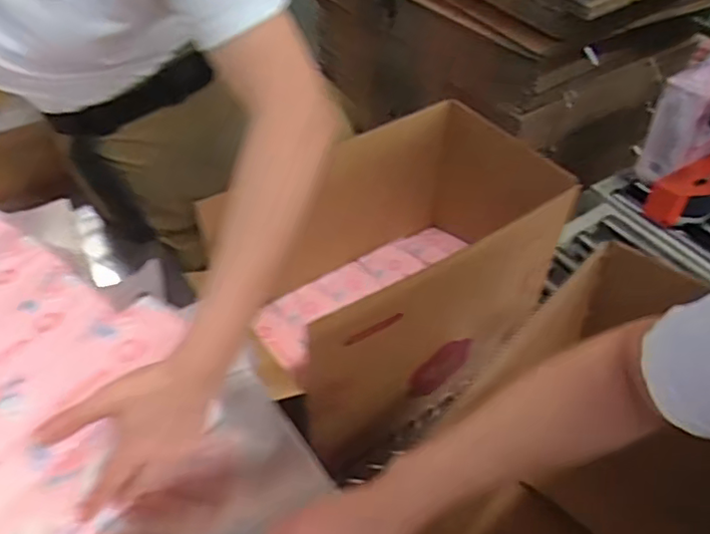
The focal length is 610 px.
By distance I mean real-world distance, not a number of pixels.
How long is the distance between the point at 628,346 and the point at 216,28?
1.409 ft

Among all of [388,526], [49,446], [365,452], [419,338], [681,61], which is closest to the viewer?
[388,526]

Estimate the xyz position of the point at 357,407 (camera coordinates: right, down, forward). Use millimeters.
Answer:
(3, 190, 828)

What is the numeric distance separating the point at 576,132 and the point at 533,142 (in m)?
0.176

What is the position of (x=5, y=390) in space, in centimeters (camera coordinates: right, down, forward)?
(-29.6, 10.5, 51.8)

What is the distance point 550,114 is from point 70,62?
125.1 cm

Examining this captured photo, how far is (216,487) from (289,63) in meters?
0.440

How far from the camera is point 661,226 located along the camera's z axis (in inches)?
51.11

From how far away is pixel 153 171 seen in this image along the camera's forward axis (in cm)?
72.9

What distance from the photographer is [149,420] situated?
0.499 meters

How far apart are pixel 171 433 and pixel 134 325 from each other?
113mm

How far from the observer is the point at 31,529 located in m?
0.487

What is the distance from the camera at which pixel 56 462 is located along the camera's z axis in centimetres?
47.9

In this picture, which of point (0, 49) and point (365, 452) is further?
point (365, 452)

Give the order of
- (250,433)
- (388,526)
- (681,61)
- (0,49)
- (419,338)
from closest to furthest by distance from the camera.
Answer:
(388,526) → (0,49) → (250,433) → (419,338) → (681,61)

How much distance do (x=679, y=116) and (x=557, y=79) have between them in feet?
1.038

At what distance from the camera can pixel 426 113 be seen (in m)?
0.891

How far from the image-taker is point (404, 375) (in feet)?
2.788

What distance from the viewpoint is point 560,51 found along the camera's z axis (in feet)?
4.372

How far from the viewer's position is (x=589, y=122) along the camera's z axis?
1689 millimetres

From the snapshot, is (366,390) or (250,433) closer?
(250,433)

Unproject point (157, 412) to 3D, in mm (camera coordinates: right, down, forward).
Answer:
(-161, 118, 498)

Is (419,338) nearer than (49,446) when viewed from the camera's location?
No
